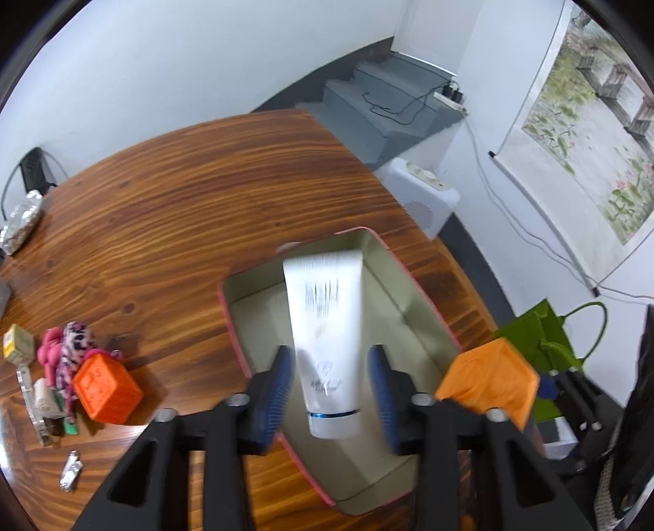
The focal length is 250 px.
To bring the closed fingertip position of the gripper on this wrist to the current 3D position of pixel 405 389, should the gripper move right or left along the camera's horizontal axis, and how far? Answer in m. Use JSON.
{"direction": "right", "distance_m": 0.027}

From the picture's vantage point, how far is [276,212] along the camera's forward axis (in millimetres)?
350

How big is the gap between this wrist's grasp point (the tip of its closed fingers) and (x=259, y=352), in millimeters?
138

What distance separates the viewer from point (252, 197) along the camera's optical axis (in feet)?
1.182

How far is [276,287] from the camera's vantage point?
284 millimetres

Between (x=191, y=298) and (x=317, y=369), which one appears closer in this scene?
(x=317, y=369)

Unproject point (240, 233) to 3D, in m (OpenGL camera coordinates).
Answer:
(-0.123, 0.074, -0.321)

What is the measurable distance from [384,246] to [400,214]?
15.5 cm

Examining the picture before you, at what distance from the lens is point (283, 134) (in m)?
0.483

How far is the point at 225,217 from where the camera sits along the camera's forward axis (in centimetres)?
33.3

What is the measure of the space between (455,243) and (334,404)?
132.2cm

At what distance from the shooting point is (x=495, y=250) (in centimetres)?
104.5

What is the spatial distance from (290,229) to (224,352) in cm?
18.5

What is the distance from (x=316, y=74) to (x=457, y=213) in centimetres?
135.0

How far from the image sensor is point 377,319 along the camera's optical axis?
284mm

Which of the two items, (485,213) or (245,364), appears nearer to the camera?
(245,364)

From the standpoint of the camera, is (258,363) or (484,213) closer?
(258,363)

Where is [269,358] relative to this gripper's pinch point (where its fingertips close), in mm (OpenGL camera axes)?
(-62, -36, -111)

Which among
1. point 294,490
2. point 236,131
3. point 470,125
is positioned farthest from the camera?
point 470,125

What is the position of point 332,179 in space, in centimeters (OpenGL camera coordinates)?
(0.1, 18.9, -41.2)

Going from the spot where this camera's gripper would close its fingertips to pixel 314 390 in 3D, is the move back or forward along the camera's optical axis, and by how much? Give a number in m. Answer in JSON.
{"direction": "back", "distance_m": 0.023}

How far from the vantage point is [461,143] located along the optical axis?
3.376ft

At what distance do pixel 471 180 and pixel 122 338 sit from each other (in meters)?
1.410

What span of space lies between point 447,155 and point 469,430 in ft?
4.801

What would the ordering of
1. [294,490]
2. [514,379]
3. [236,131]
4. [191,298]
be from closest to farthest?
1. [514,379]
2. [294,490]
3. [191,298]
4. [236,131]

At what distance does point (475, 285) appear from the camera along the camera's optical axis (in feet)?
3.550

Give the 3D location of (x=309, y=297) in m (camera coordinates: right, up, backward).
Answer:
(-0.009, -0.004, -0.103)
